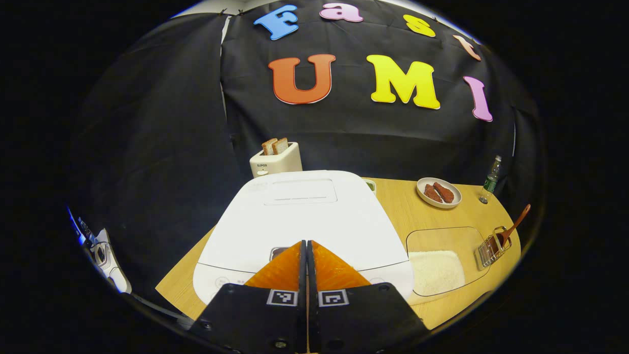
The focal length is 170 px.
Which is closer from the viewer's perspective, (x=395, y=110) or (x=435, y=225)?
(x=435, y=225)

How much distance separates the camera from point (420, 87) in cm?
50.8

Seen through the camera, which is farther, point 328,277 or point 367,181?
point 367,181

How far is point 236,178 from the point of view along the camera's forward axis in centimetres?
80.6

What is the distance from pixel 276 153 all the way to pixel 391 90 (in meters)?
0.58

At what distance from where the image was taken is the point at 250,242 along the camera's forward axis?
6.48 inches

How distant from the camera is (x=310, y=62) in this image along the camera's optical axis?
1.827ft

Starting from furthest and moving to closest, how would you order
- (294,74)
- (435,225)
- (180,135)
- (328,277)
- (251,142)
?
1. (251,142)
2. (294,74)
3. (180,135)
4. (435,225)
5. (328,277)

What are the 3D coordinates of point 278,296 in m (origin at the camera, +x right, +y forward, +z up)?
(-0.019, 0.061, -0.071)

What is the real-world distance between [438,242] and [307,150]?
665 millimetres

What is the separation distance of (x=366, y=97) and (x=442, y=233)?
2.141ft

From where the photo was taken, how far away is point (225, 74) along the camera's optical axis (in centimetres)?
57.3

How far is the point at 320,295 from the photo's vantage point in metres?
0.06

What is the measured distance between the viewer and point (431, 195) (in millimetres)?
476

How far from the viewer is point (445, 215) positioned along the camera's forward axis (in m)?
0.38

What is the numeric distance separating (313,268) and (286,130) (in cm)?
70.4

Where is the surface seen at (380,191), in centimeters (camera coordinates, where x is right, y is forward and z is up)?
(24.5, 55.9, -6.0)

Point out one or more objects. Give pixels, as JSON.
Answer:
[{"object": "button", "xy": [278, 252]}, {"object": "rice cooker", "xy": [302, 217]}]
